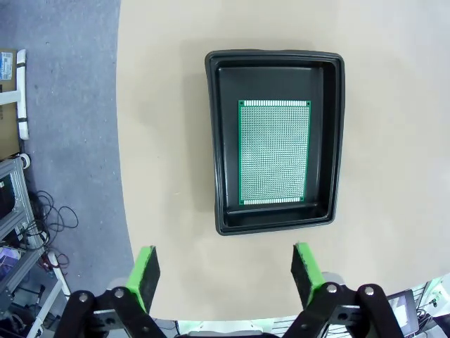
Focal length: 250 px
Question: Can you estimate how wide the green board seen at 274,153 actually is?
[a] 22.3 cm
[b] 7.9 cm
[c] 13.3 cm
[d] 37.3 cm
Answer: [b]

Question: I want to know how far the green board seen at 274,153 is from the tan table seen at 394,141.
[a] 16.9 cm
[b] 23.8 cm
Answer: [a]

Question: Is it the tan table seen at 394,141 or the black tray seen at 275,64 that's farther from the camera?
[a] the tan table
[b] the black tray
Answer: [a]

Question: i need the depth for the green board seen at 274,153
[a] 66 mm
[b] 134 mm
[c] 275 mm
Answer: [c]

